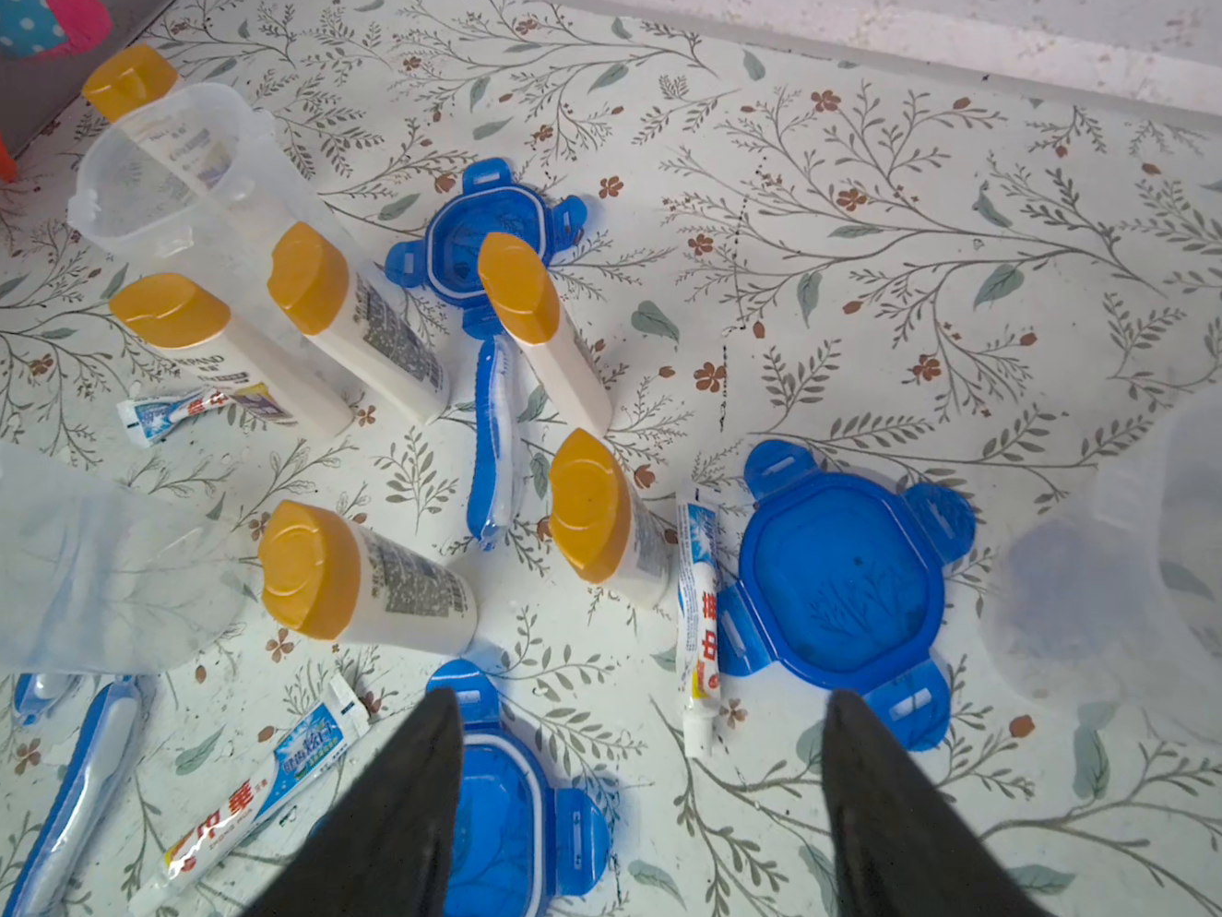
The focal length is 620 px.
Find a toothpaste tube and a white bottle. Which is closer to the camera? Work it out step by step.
Toothpaste tube: pixel (338, 720), depth: about 28.5 cm
White bottle: pixel (165, 308), depth: about 25.0 cm
Depths: 25.0 < 28.5
Answer: white bottle
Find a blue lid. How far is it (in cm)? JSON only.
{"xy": [534, 835], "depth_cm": 25.0}
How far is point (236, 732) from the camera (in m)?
0.294
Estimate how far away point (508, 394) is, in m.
0.338
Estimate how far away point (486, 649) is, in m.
0.292
